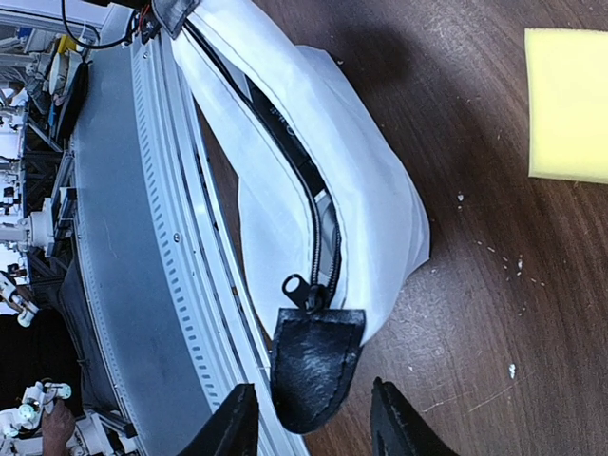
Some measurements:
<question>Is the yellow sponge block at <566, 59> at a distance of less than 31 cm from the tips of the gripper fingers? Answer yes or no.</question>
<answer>Yes.</answer>
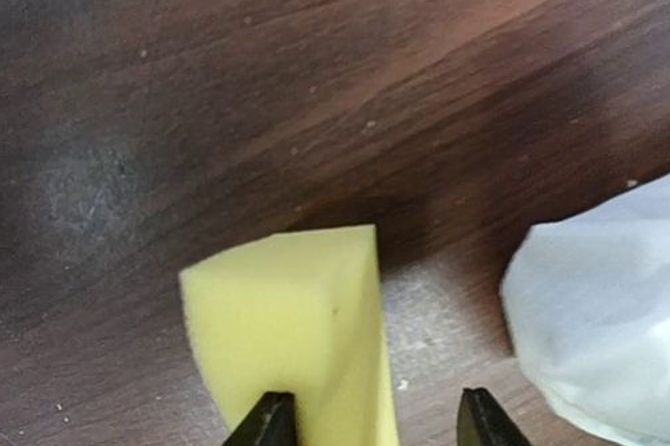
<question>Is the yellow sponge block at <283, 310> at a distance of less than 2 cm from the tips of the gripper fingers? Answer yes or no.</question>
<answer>No.</answer>
